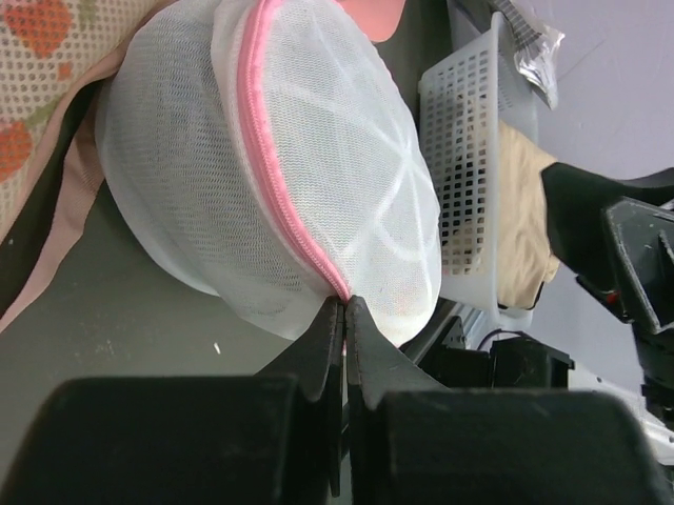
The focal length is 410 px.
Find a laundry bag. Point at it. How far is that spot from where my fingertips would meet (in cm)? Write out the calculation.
Where the fingertips would meet: pixel (345, 306), depth ≈ 14.9 cm
Laundry bag: pixel (265, 168), depth ≈ 12.5 cm
Ahead = object depth − fingertip depth = 12.5 − 14.9 = -2.4 cm
Right of the fingertips ≈ -2.4 cm
Down from the fingertips ≈ -4.5 cm
Straight-line distance = √(ahead² + right² + down²) = √((-2.4)² + (-2.4)² + (-4.5)²) = 5.6 cm
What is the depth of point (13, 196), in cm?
13.4
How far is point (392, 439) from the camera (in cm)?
3.1
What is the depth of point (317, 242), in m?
0.134
